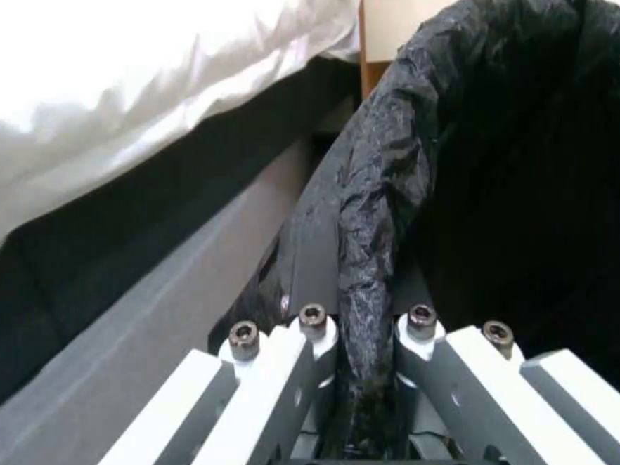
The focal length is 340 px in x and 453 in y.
Q1. Does pixel (x=249, y=2) fall at a range of less than 20 cm from the camera?
A1. Nope.

Q2. Is the distance from the camera to pixel (x=25, y=382) smaller than the distance from the camera to pixel (x=397, y=7)?
A2. Yep.

Q3. Camera-to-pixel (x=605, y=275) range?
A3. 19.0 cm.

Q4. dist pixel (x=223, y=48) to pixel (x=25, y=382)?
A4. 33.1 cm.

